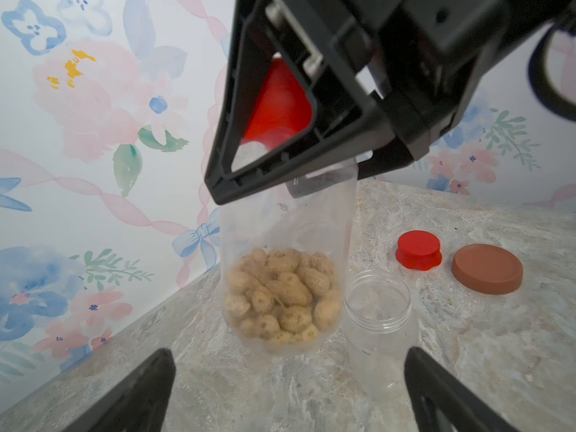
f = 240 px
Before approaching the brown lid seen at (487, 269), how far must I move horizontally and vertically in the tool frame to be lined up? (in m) right by 0.283 m / down by 0.126 m
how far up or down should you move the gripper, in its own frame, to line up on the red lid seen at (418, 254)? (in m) down by 0.134 m
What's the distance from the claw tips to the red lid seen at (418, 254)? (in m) 0.359 m
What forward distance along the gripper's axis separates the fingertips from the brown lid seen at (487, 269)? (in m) 0.216 m
